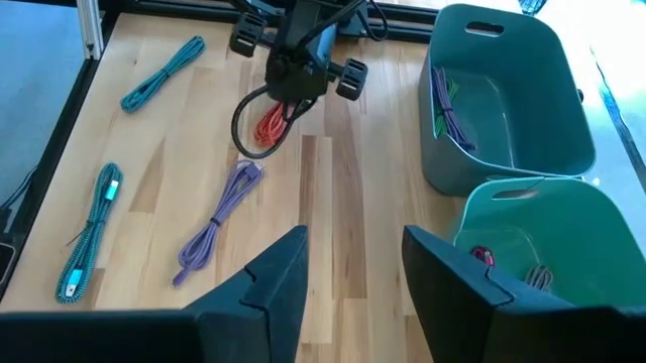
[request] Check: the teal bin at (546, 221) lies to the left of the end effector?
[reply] nope
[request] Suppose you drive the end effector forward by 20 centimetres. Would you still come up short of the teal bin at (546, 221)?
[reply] yep
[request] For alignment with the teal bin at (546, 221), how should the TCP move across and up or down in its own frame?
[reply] right 27.4 centimetres, down 14.2 centimetres
